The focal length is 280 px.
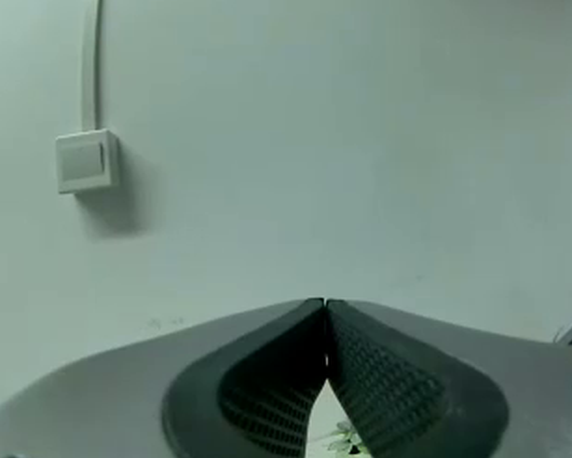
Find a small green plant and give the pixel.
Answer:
(349,442)

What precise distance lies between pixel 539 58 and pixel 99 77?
3.955 ft

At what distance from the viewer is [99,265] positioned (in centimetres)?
42.8

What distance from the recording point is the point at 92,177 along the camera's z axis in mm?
378

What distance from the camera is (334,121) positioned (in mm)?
475

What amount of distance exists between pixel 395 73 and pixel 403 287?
441 millimetres

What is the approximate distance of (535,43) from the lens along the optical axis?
1.876 ft

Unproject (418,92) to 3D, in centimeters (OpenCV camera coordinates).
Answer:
(27.9, -28.4, 50.0)

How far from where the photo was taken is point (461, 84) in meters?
0.519

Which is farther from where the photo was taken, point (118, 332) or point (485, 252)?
point (485, 252)

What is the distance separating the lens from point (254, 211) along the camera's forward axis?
18.29 inches

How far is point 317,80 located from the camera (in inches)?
18.22

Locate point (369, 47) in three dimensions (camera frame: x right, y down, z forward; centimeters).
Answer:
(16.6, -36.8, 47.4)

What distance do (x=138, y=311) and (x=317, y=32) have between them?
23.39 inches

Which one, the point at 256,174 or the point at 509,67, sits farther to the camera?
the point at 509,67

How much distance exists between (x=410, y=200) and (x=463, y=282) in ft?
0.763

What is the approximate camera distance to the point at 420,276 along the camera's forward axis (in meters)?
0.530

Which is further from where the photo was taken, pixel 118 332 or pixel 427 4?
pixel 427 4
